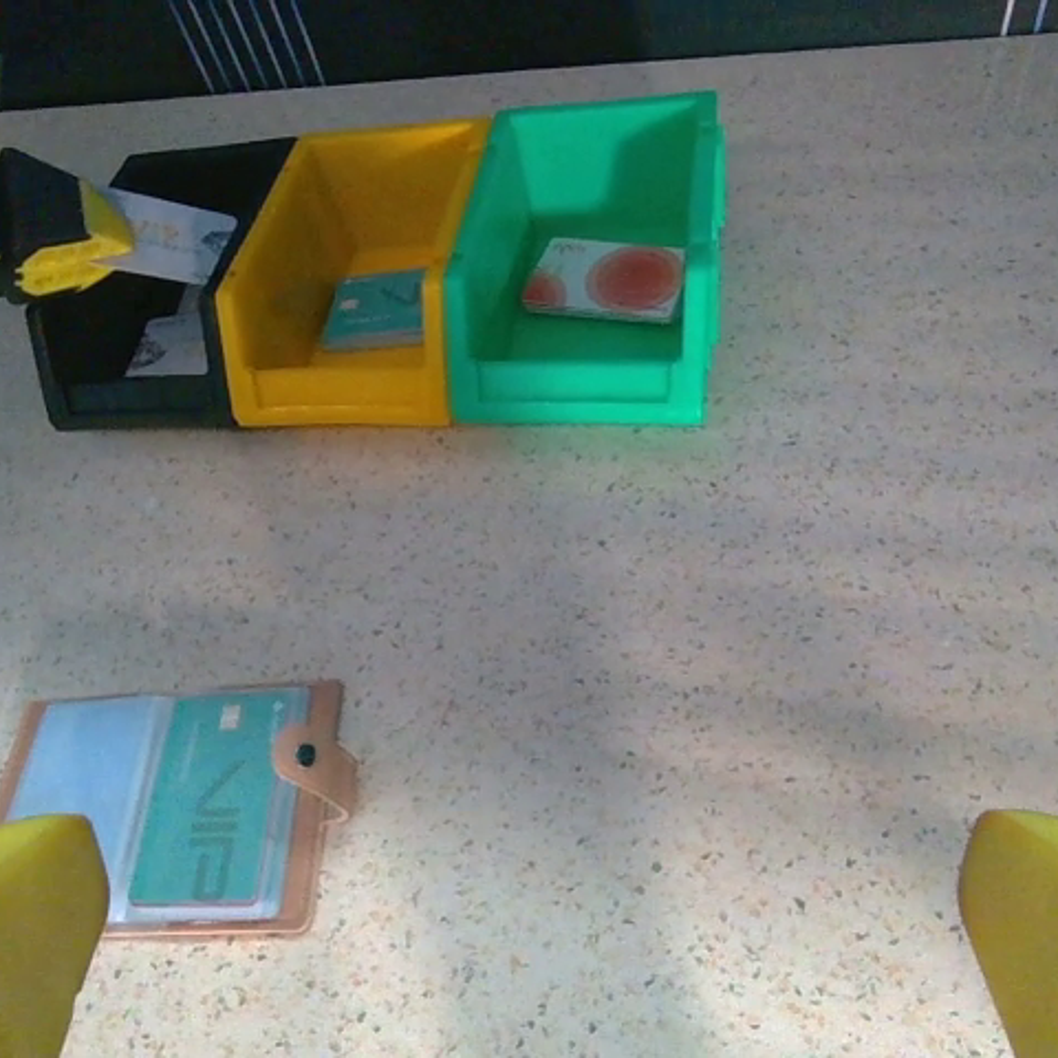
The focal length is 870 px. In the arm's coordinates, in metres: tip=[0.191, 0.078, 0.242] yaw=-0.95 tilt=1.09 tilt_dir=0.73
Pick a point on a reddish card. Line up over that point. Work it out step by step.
Reddish card: at (607, 281)
Spot straight below the gripper: (674, 1052)
Offset right in the image ~ 0.004 m
Offset up in the image ~ 0.363 m
Image right, in the arm's axes = (cos(yaw), sin(yaw)) = (cos(-0.95), sin(-0.95)) = (0.582, -0.813)
Image up, in the arm's axes = (-sin(yaw), cos(yaw)) = (0.813, 0.582)
Move = offset right * image right + offset up * image up = 0.004 * (0.582, -0.813) + 0.363 * (0.813, 0.582) = (0.297, 0.208) m
Target = tip + move = (0.191, 0.078) + (0.297, 0.208) = (0.488, 0.286) m
Length of the move = sqrt(0.297**2 + 0.208**2) = 0.363 m
Lined up to begin with (within 0.02 m)? 0.363 >= 0.02, so no
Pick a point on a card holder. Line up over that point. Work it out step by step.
Card holder: at (173, 812)
Spot straight below the gripper: (674, 1052)
Offset right in the image ~ -0.196 m
Offset up in the image ~ 0.089 m
Image right, in the arm's axes = (cos(yaw), sin(yaw)) = (cos(-0.95), sin(-0.95)) = (0.582, -0.813)
Image up, in the arm's axes = (-sin(yaw), cos(yaw)) = (0.813, 0.582)
Move = offset right * image right + offset up * image up = -0.196 * (0.582, -0.813) + 0.089 * (0.813, 0.582) = (-0.042, 0.211) m
Target = tip + move = (0.191, 0.078) + (-0.042, 0.211) = (0.149, 0.289) m
Length of the move = sqrt((-0.042)**2 + 0.211**2) = 0.215 m
Lined up to begin with (within 0.02 m)? 0.215 >= 0.02, so no
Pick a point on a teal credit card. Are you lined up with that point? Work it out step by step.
Teal credit card: at (217, 805)
Spot straight below the gripper: (674, 1052)
Offset right in the image ~ -0.176 m
Offset up in the image ~ 0.090 m
Image right, in the arm's axes = (cos(yaw), sin(yaw)) = (cos(-0.95), sin(-0.95)) = (0.582, -0.813)
Image up, in the arm's axes = (-sin(yaw), cos(yaw)) = (0.813, 0.582)
Move = offset right * image right + offset up * image up = -0.176 * (0.582, -0.813) + 0.090 * (0.813, 0.582) = (-0.029, 0.195) m
Target = tip + move = (0.191, 0.078) + (-0.029, 0.195) = (0.162, 0.273) m
Length of the move = sqrt((-0.029)**2 + 0.195**2) = 0.197 m
Lined up (within 0.02 m)? 0.197 >= 0.02, so no
